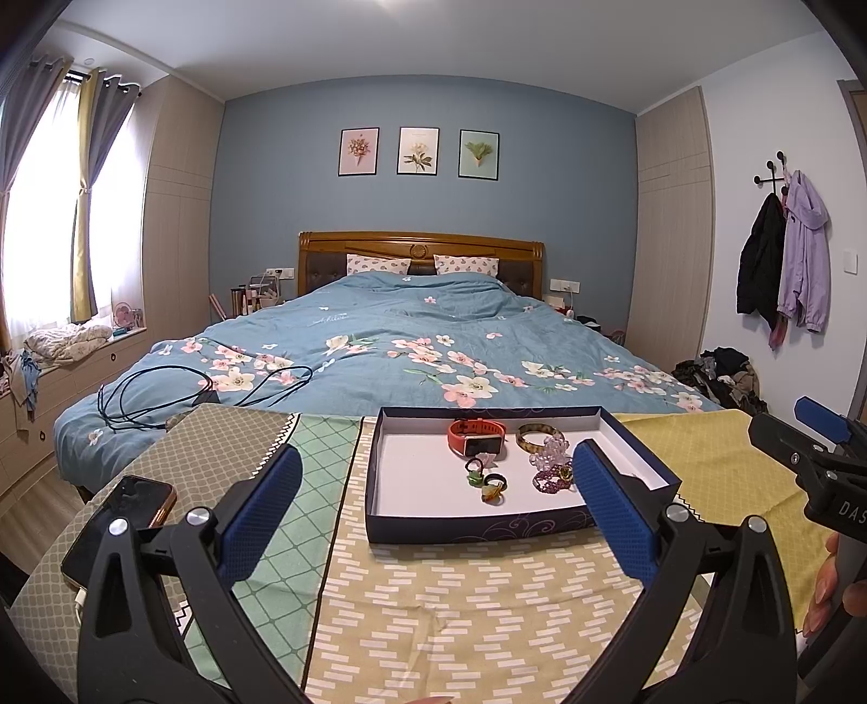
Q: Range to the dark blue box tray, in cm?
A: 22.8 centimeters.
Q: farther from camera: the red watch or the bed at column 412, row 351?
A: The bed.
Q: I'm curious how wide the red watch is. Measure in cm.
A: 6.4 centimeters.
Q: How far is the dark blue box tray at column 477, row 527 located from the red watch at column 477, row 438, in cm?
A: 12.7 centimeters.
